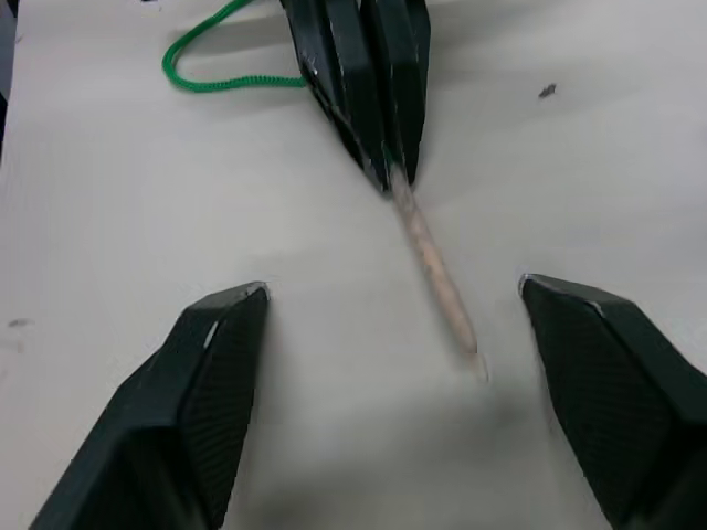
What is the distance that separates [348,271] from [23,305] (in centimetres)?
8.2

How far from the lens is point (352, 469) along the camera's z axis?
86 mm

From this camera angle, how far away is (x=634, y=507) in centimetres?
6.5

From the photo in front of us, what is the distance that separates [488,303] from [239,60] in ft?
0.38

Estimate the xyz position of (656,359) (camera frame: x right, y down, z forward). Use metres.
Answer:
(0.044, 0.014, 0.063)

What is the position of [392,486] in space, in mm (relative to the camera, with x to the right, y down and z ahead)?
(8, 44, 85)

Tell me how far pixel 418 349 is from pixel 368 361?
0.01 metres

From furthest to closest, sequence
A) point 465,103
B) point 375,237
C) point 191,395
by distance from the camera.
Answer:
point 465,103, point 375,237, point 191,395

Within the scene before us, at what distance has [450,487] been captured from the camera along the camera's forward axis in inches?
3.30

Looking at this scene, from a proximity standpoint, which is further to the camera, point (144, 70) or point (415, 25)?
point (144, 70)

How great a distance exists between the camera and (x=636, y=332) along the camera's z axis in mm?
67

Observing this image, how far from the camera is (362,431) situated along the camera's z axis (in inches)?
3.53

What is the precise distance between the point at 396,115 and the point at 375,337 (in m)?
0.06

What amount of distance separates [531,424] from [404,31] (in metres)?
0.10

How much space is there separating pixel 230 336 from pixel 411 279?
4.7 cm

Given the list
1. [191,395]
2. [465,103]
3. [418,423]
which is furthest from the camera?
[465,103]

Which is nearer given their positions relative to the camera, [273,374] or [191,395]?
[191,395]

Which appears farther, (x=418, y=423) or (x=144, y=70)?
(x=144, y=70)

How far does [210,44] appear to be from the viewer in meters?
0.15

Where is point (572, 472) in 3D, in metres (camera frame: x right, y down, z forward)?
(0.042, 0.041, 0.083)

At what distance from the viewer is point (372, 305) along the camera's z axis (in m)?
0.10

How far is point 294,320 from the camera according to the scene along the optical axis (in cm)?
10.2

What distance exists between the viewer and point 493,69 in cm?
14.0
